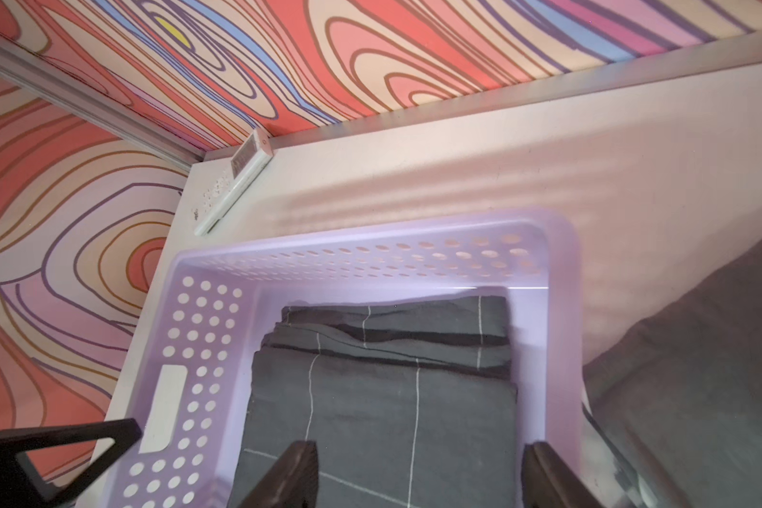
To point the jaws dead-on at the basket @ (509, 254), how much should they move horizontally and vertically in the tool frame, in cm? right: 4.0cm, up: 2.5cm
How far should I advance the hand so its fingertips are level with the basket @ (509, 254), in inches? 3.5in
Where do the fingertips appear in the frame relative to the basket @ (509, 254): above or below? below
